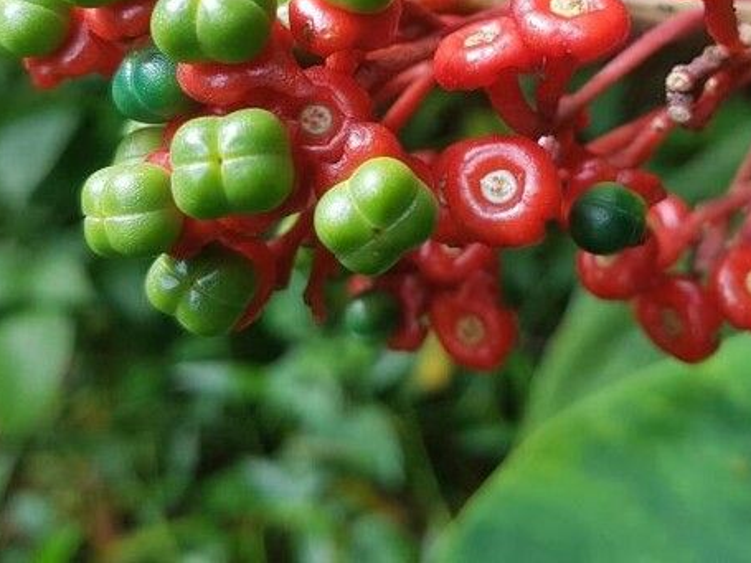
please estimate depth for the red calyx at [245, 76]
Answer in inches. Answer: 6.2 in
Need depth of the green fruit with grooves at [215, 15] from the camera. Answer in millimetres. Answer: 152 mm
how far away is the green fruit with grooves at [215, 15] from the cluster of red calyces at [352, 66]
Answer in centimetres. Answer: 1.7 cm
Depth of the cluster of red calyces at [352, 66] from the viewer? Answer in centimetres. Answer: 16.5 cm
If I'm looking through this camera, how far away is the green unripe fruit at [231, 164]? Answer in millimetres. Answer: 151 mm
